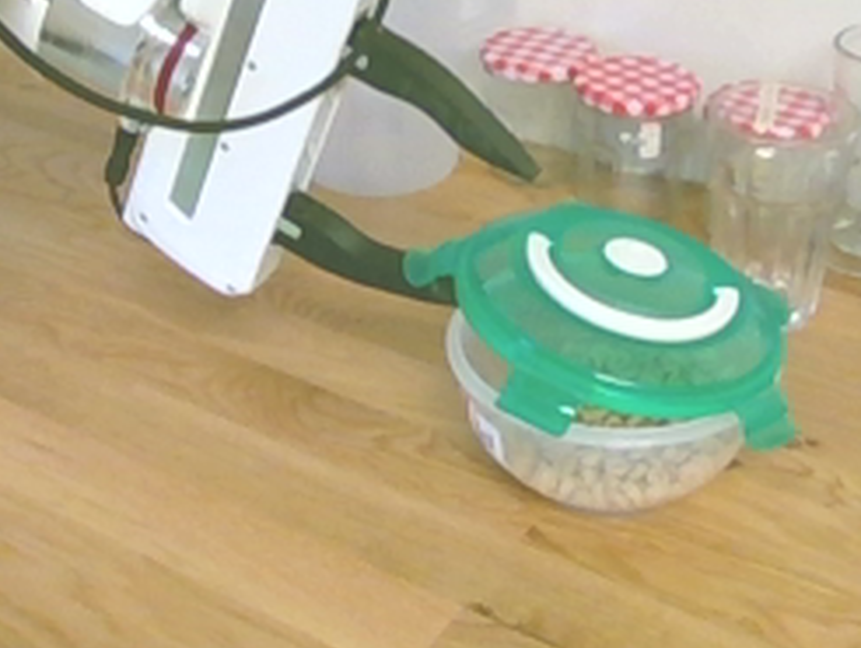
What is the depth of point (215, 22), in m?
0.612
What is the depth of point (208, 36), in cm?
61.5
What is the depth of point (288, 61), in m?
0.605
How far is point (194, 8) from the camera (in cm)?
60.2
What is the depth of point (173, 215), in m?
0.665
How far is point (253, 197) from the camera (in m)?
0.644
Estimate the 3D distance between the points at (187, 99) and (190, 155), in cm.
3.0
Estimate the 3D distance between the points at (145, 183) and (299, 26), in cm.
12.5
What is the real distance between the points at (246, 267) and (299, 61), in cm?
11.6
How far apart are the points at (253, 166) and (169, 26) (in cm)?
7.4
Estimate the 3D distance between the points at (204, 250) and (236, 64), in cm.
10.2
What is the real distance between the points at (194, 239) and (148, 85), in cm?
8.4
